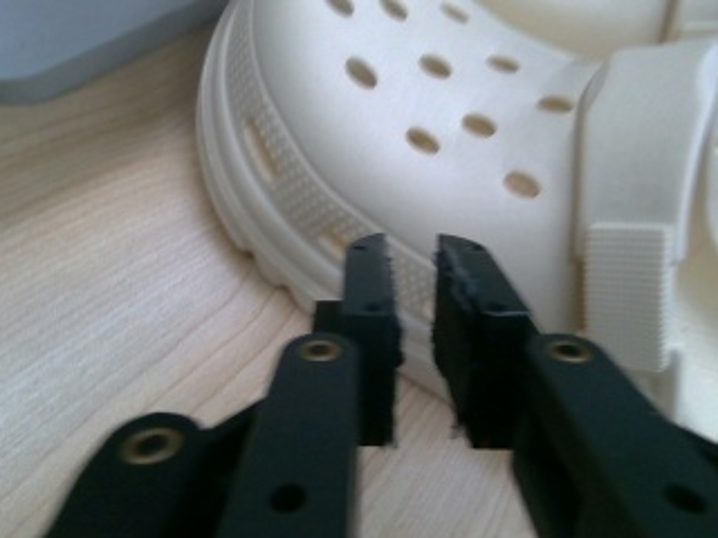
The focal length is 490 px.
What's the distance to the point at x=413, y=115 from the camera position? The point at x=413, y=115 is at a depth of 122 mm.
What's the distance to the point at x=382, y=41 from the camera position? The point at x=382, y=41 is at a depth of 127 mm.
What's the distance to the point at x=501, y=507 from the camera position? The point at x=501, y=507 is at a depth of 166 mm.
